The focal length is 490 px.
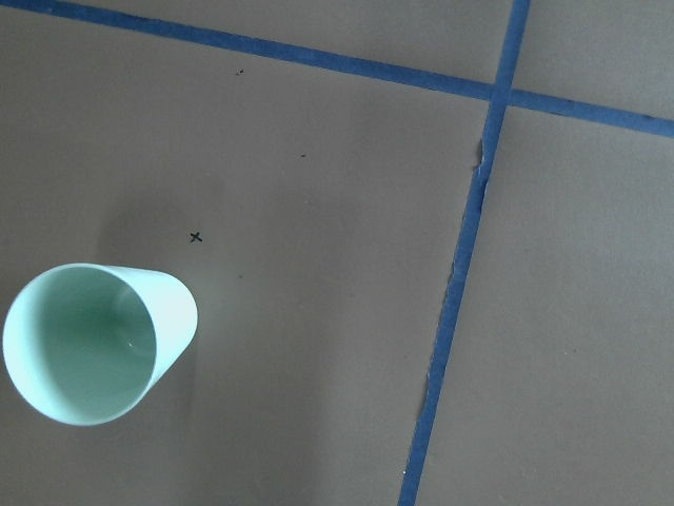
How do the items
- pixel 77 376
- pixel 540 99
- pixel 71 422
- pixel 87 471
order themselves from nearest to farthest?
pixel 71 422
pixel 77 376
pixel 540 99
pixel 87 471

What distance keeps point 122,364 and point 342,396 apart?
5.28 inches

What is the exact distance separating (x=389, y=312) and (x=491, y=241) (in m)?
0.076

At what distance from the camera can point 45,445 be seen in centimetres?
31.6

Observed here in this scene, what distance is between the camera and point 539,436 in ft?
0.984

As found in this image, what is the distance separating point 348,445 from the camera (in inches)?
12.06

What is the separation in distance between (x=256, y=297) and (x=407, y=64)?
170 millimetres

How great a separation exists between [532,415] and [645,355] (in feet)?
0.252

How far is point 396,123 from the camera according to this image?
0.974 ft

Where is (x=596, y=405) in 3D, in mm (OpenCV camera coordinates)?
(158, 94, 297)

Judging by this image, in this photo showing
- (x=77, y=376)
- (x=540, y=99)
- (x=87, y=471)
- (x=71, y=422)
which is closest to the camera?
(x=71, y=422)

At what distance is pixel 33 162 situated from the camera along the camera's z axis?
0.309 meters

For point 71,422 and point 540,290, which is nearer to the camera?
point 71,422

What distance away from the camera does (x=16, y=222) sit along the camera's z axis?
31.1 cm

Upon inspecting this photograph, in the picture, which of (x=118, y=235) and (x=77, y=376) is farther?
(x=118, y=235)

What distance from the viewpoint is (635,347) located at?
295 millimetres

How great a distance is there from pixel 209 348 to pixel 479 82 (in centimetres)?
23.4

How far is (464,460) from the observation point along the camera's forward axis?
0.303m

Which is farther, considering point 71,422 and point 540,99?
point 540,99

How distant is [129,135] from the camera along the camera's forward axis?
305 millimetres

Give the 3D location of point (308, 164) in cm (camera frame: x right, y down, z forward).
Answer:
(-1.9, -5.3, 30.1)

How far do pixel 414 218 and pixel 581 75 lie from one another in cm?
13.0

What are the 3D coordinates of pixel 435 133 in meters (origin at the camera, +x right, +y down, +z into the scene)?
(0.059, -0.072, 0.296)
